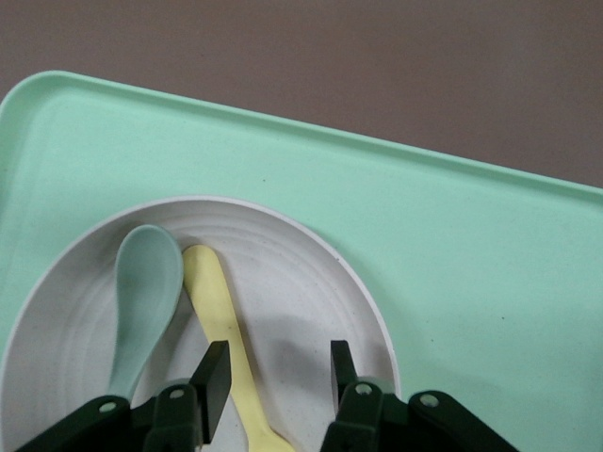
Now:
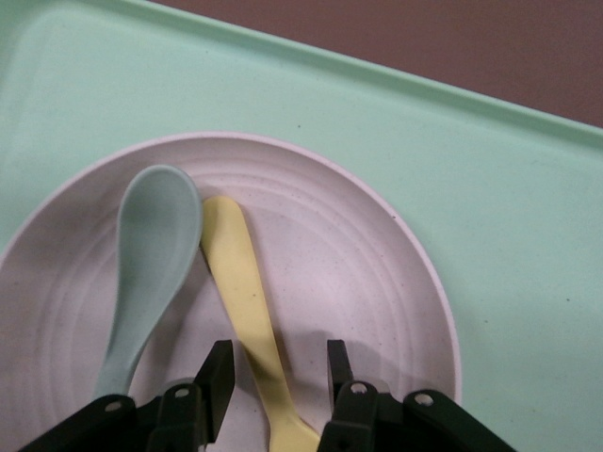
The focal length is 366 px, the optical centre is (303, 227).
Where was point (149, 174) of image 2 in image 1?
[137, 233]
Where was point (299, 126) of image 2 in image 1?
[263, 181]
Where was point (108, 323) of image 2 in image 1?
[112, 355]
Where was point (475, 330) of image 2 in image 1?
[421, 349]
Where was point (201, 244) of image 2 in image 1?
[184, 286]
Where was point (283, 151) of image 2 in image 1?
[245, 208]
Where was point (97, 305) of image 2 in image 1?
[102, 341]
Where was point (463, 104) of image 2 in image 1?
[401, 155]
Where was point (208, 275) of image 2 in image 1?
[192, 311]
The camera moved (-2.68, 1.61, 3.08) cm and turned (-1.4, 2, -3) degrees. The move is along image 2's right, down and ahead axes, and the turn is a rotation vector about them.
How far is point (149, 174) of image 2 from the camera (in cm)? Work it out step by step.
In image 1: (137, 233)
Lens distortion: small
With the camera's turn undone = (137, 233) rotated by (1.4, -2, 3) degrees = (121, 215)
Shift in y = 215 − 174 = 41 px
Pixels from centre = 215 − 227 = -12 px
Depth = (focal length × move down − pixels from centre × move ahead) ÷ shift = (366 × 1.61 − (-12) × 3.08) ÷ 41 = (589.26 − (-36.96)) ÷ 41 = 626.22 ÷ 41 = 15.3 cm
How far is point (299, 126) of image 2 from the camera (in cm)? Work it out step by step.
In image 1: (263, 181)
Lens distortion: small
With the camera's turn undone = (263, 181) rotated by (1.4, -2, 3) degrees = (253, 169)
Shift in x = 253 − 299 = -46 px
Pixels from centre = 253 − 303 = -50 px
Depth = (focal length × move right − pixels from centre × move ahead) ÷ shift = (366 × (-2.68) − (-50) × 3.08) ÷ (-46) = (-980.88 − (-154)) ÷ (-46) = -826.88 ÷ (-46) = 18.0 cm
